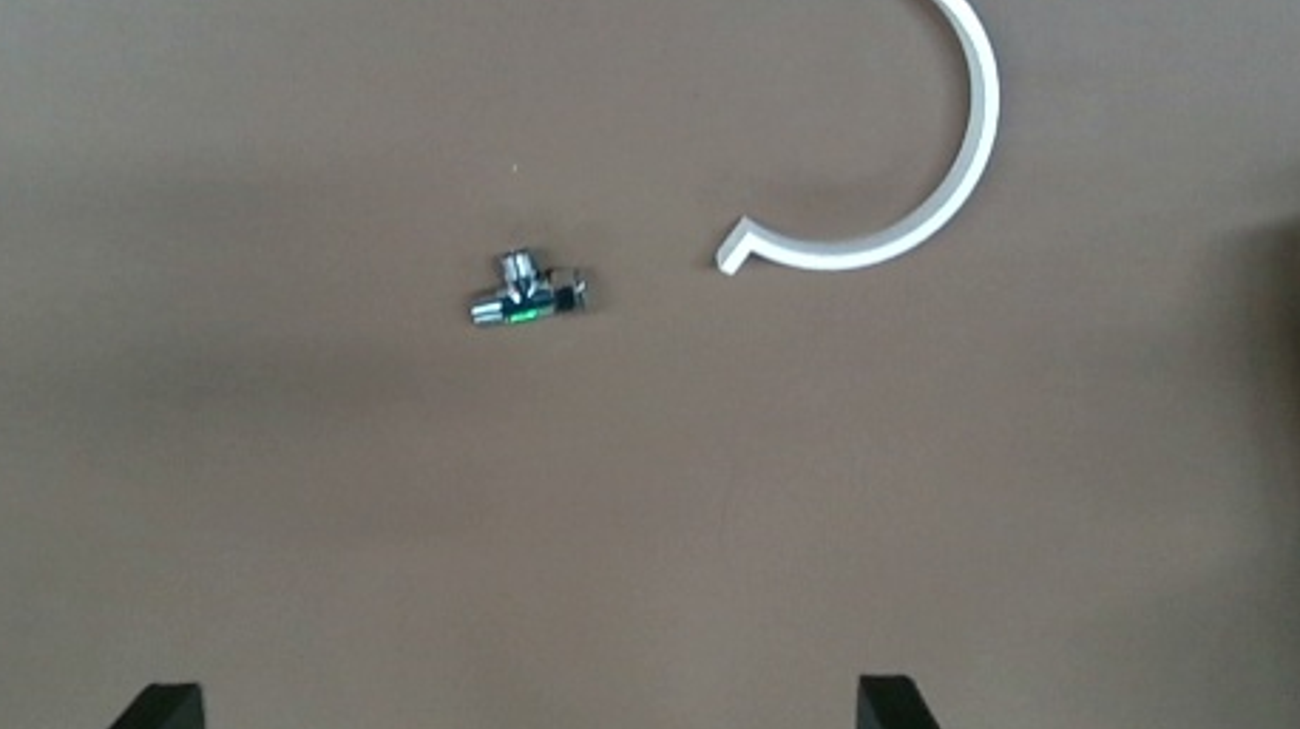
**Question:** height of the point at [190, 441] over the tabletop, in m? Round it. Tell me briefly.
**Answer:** It's 0.00 metres up.

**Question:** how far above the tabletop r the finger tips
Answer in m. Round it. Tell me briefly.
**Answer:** The tips are 0.42 metres up.

